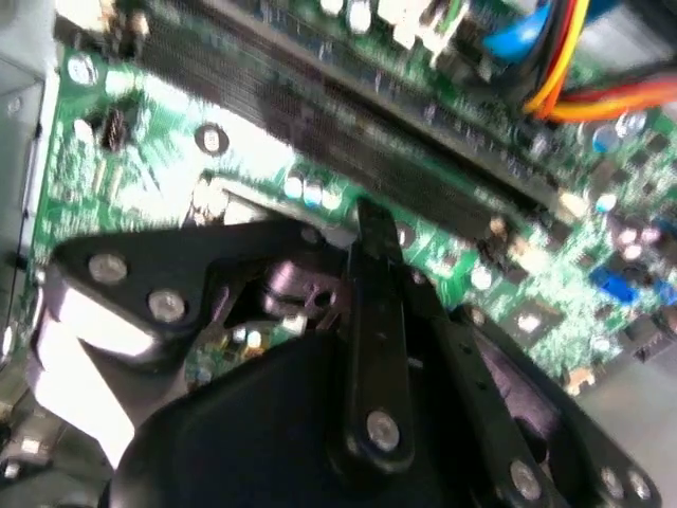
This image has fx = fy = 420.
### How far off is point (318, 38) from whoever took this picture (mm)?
109 mm

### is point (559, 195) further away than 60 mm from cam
yes

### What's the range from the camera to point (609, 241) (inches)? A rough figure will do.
6 in

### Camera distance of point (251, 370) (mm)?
72 mm

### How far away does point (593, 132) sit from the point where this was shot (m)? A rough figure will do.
0.13 m

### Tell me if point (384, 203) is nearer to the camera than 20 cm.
yes

